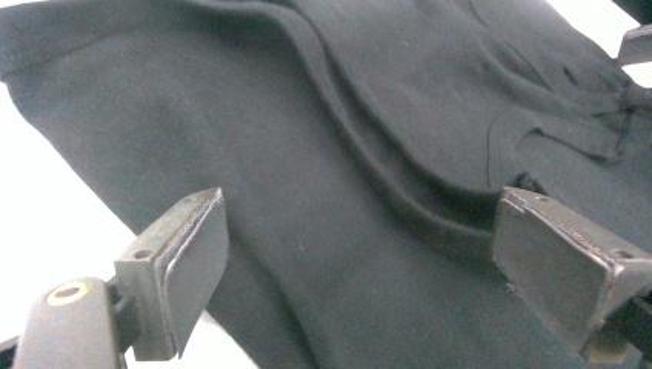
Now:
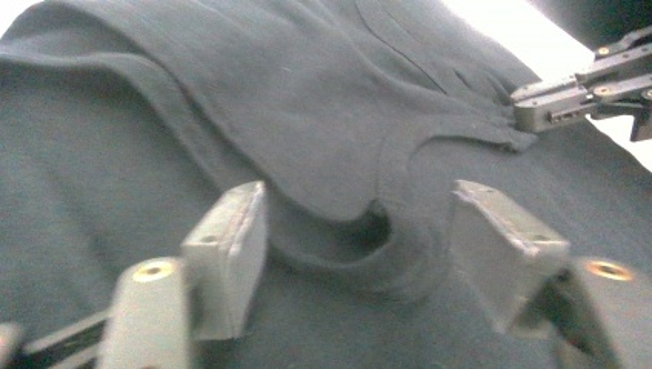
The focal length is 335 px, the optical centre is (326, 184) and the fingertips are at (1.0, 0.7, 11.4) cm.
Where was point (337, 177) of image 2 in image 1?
[452, 155]
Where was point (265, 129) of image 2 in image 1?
[387, 98]
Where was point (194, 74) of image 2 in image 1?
[335, 34]
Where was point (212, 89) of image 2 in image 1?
[348, 51]
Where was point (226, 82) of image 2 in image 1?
[358, 47]
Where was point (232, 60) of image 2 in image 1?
[365, 28]
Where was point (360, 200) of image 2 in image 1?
[473, 181]
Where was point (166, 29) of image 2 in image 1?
out of view
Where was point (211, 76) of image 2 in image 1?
[347, 39]
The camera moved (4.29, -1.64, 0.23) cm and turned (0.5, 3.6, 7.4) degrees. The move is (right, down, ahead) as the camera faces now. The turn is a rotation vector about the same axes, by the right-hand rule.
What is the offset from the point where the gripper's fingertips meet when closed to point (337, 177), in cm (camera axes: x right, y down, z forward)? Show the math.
Same point in image 1: (452, 155)
Lens distortion: small
With the camera's turn undone = (452, 155) rotated by (-0.5, -3.6, -7.4) degrees = (424, 144)
Shift in x = 424 - 337 = 87 px
Pixels from centre = 424 - 326 = 98 px
Depth = (focal length × move right - pixels from centre × move ahead) / shift = (335 × 4.29 - 98 × 0.23) / 87 = (1437.15 - 22.54) / 87 = 1414.61 / 87 = 16.3 cm
Right of the camera = (x - centre x) × depth / focal length = (337 - 326) × 16.3 / 335 = 0.5 cm
Down from the camera = (y - centre y) × depth / focal length = (177 - 184) × 16.3 / 335 = -0.3 cm
Offset = (right, down, depth) - fingertips = (0.5, -0.3, 16.3) - (1.0, 0.7, 11.4) = (-0.5, -1.0, 4.9) cm
Between the fingers? no
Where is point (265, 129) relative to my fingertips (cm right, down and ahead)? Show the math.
Same point in image 1: (387, 98)
Lens distortion: small
With the camera's turn undone = (387, 98) rotated by (-0.5, -3.6, -7.4) degrees = (354, 96)
Shift in x = 354 - 265 = 89 px
Pixels from centre = 354 - 326 = 28 px
Depth = (focal length × move right - pixels from centre × move ahead) / shift = (335 × 4.29 - 28 × 0.23) / 89 = (1437.15 - 6.44) / 89 = 1430.71 / 89 = 16.1 cm
Right of the camera = (x - centre x) × depth / focal length = (265 - 326) × 16.1 / 335 = -2.9 cm
Down from the camera = (y - centre y) × depth / focal length = (129 - 184) × 16.1 / 335 = -2.6 cm
Offset = (right, down, depth) - fingertips = (-2.9, -2.6, 16.1) - (1.0, 0.7, 11.4) = (-3.9, -3.3, 4.7) cm
Between the fingers? no
